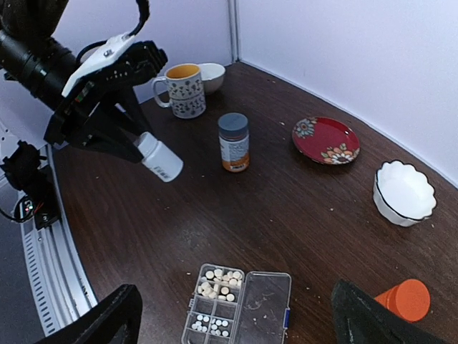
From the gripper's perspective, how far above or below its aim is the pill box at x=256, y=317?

Down: 22.1cm

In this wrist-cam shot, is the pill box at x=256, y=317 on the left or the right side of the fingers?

Right

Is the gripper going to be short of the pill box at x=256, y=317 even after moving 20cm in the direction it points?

No

